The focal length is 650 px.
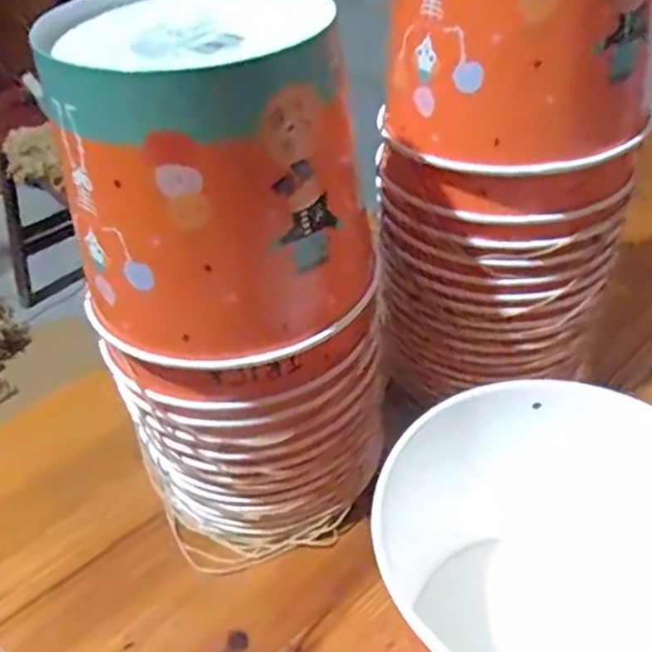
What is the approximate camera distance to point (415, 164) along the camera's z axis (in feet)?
1.245

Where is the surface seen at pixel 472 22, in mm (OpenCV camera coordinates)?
(73, -149, 333)

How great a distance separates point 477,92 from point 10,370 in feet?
2.740

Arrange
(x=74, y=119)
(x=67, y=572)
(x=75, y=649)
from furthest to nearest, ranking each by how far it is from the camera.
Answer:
1. (x=67, y=572)
2. (x=75, y=649)
3. (x=74, y=119)

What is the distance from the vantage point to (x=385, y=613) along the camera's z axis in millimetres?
381

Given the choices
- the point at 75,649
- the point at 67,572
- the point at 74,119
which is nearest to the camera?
the point at 74,119

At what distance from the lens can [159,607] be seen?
1.321 feet

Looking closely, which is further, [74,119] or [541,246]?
[541,246]

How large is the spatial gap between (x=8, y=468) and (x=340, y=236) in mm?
343

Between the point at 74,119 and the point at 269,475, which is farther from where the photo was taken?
the point at 269,475

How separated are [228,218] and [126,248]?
49mm

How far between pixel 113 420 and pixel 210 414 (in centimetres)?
19.5

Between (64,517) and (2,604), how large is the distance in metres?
0.069

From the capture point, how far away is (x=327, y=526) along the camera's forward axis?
423mm

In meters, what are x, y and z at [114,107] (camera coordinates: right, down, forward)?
(-0.082, -0.084, 0.265)

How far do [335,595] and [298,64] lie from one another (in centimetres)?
30.0

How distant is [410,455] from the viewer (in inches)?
13.29

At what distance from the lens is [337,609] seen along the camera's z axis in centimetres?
39.0

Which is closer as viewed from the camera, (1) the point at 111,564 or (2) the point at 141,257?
(2) the point at 141,257

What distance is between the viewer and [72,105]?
0.271 m

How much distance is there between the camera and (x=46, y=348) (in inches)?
39.07

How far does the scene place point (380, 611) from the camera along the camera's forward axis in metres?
0.383

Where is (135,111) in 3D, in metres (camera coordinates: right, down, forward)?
(-0.074, -0.082, 0.265)
